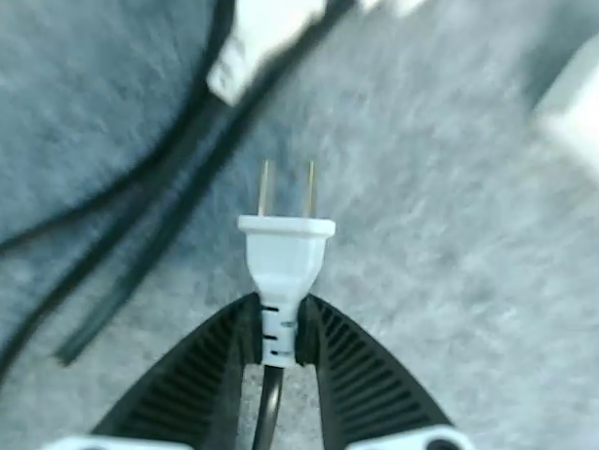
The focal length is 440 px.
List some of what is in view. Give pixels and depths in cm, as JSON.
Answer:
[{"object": "white plastic two-prong plug", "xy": [285, 253], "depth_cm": 11.9}, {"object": "fuzzy grey desk", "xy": [458, 288], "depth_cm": 14.9}]

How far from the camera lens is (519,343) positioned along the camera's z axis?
0.495 ft

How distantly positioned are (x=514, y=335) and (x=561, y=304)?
0.020 m

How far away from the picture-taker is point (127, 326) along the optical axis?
0.145 meters

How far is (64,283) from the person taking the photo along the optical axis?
0.144 metres

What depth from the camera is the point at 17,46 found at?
0.455 feet

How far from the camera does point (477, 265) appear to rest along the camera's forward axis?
0.489ft

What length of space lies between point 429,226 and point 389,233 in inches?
0.55

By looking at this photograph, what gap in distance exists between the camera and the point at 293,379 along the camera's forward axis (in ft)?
0.485

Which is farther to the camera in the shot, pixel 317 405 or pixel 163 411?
pixel 317 405

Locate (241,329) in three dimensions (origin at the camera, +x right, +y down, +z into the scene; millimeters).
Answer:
(-15, 26, 111)

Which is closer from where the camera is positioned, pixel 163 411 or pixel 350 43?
pixel 163 411

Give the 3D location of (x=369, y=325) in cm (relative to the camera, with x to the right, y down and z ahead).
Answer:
(2.4, 3.4, 14.8)

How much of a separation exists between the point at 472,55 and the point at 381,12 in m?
0.033

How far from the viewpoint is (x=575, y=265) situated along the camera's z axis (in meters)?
0.151

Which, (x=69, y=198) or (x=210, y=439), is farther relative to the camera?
(x=69, y=198)

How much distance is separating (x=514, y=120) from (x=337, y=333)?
0.097m

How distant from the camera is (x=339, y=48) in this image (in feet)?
0.476
